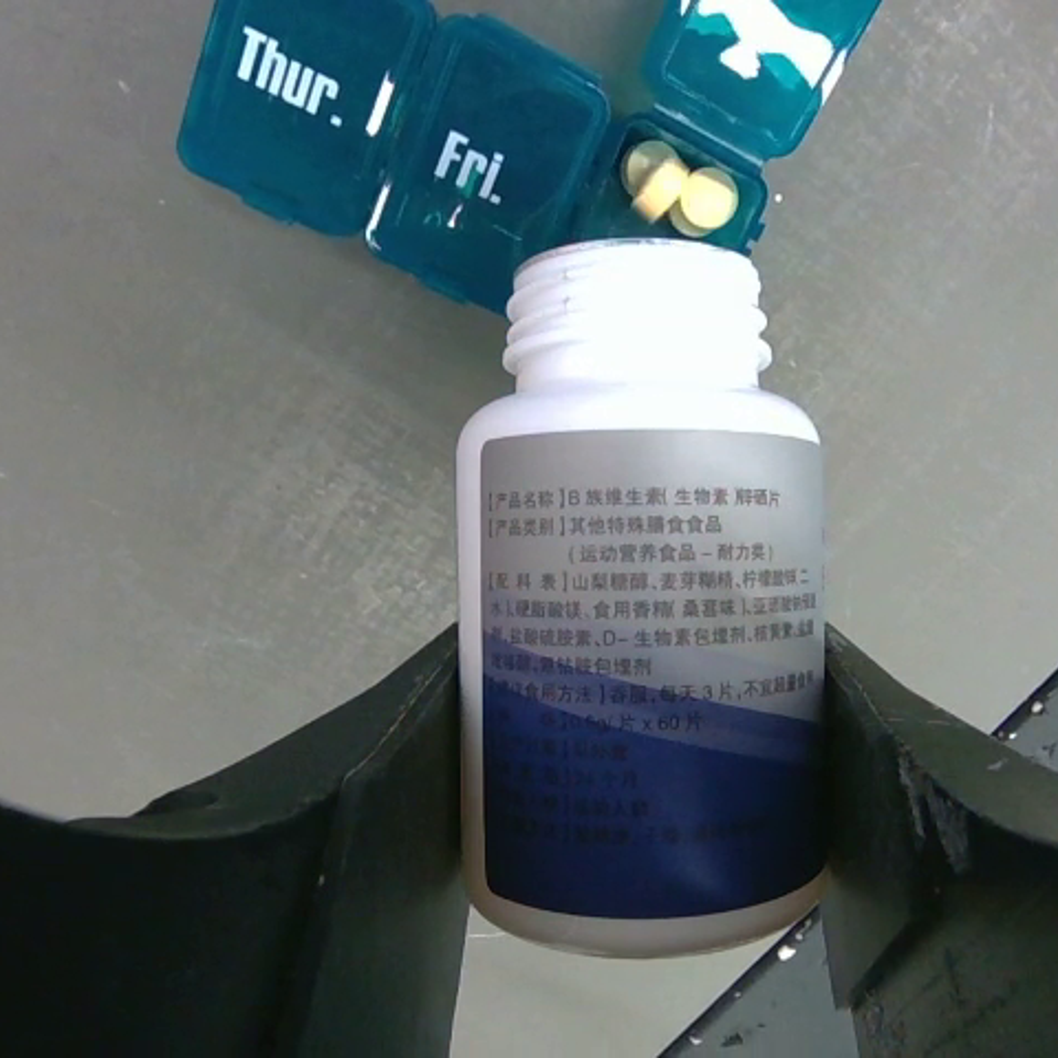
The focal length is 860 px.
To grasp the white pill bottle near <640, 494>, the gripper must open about 4.6 cm.
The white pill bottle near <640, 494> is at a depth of 9.8 cm.
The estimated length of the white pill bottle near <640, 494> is 8.4 cm.
